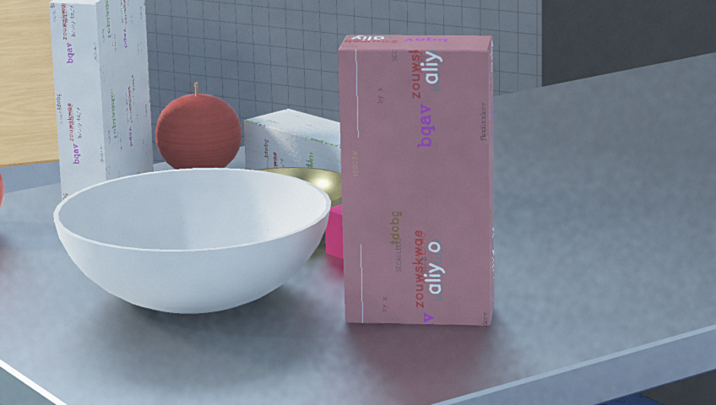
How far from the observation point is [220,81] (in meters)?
4.58

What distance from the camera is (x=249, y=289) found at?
1393 mm

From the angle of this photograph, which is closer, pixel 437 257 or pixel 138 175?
pixel 437 257

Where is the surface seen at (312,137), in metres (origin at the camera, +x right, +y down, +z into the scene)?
(-0.033, -0.048, 1.663)

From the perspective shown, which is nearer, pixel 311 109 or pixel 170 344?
pixel 170 344

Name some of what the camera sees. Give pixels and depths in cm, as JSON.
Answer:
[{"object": "box", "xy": [100, 90], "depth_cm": 159.7}]

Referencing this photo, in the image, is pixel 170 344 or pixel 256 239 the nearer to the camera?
pixel 170 344

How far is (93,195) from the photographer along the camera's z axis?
1.49 metres

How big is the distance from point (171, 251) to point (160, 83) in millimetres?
3326

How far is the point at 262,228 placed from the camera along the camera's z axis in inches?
59.26

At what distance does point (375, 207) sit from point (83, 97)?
0.32 m

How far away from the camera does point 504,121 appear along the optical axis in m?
1.84

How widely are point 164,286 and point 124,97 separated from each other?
300 mm

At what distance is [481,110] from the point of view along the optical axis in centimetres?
134.6

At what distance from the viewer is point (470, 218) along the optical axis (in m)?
1.37

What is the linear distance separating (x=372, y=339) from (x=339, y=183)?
26.5 centimetres

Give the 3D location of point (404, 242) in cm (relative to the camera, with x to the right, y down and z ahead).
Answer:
(2.8, 2.4, 137.7)

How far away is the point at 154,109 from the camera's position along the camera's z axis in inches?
184.46
